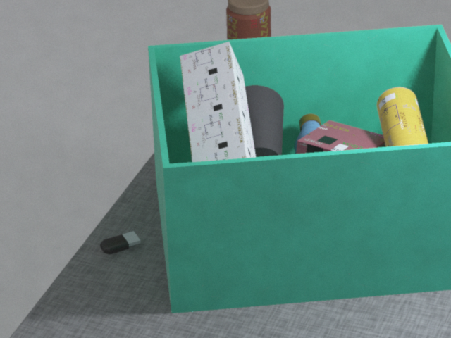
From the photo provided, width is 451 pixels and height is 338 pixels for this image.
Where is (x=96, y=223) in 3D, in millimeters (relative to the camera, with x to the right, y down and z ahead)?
(-286, 121, 3512)

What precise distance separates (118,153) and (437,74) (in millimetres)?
1674

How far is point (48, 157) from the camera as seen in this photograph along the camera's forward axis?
374.1 cm

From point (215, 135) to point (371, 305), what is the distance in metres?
0.294

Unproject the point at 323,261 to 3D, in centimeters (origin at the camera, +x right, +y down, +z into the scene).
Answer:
(12.2, 11.6, 197.9)

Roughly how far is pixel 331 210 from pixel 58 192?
5.761 feet

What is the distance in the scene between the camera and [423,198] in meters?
1.941

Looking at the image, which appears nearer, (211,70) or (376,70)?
(211,70)

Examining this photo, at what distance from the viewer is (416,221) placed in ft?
6.427

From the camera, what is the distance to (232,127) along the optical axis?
1958 millimetres

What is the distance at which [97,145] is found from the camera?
378.0 centimetres

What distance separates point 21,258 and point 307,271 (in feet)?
5.006

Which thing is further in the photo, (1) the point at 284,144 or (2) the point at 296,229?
(1) the point at 284,144

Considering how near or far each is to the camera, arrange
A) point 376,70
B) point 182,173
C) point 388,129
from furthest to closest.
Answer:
point 376,70 > point 388,129 > point 182,173

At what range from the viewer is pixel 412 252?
1.985 metres

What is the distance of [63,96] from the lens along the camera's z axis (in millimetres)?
3975

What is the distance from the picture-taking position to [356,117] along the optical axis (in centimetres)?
221.4
